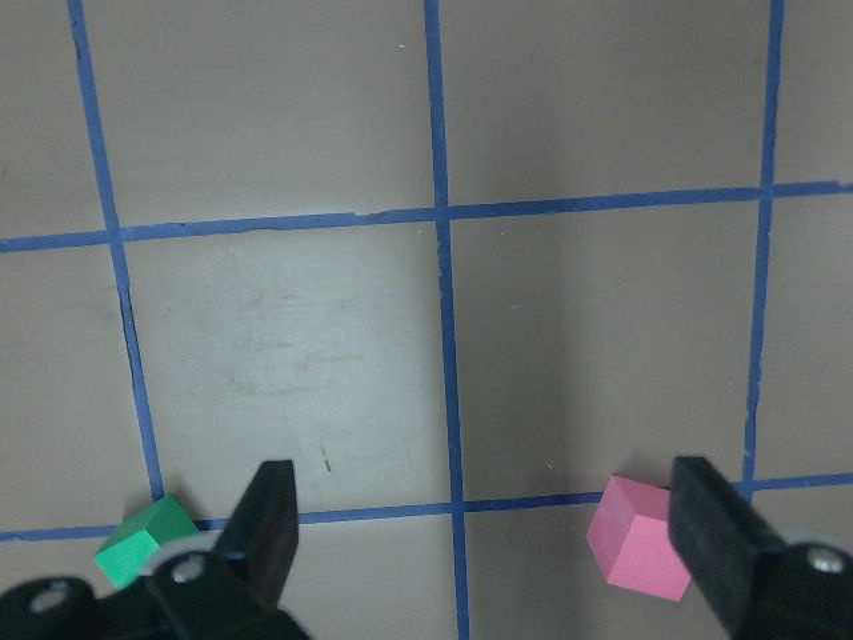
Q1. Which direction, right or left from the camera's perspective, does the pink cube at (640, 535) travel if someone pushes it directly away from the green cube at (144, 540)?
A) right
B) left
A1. A) right

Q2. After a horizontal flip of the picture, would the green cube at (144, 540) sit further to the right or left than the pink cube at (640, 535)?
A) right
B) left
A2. A) right

